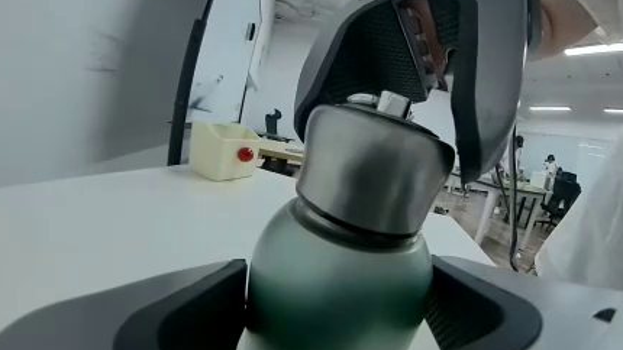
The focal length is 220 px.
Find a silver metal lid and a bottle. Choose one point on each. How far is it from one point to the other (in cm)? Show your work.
Silver metal lid: at (373, 172), depth ~ 6.9 cm
Bottle: at (341, 268), depth ~ 6.9 cm
Offset across the image ~ 3.5 cm
Depth offset = 6.9 - 6.9 = 0.0 cm
Total distance = sqrt(offset across the image**2 + depth offset**2) = sqrt(3.5**2 + 0.0**2) = 3.5 cm
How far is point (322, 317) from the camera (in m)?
0.067
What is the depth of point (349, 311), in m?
0.067
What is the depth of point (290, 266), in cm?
7.3
